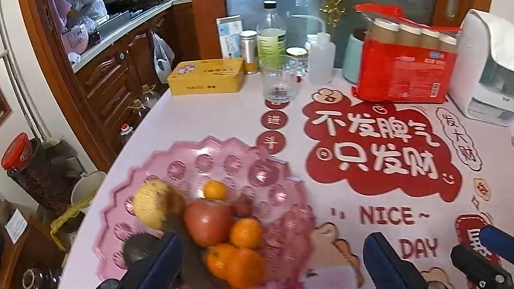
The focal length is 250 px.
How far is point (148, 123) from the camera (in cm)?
51.0
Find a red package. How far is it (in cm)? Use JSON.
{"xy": [396, 72], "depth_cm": 47.7}
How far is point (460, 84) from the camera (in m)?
0.50
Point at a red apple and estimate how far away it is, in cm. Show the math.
Position in the image: (208, 219)
Edges: (183, 219), (231, 227)
Span in pixels = √((231 − 183)² + (227 − 219)²) = 49 px
True span ≈ 5.9 cm
Depth = focal length × true span / span in pixels = 250 × 5.9 / 49 = 30.1 cm
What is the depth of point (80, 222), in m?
1.09
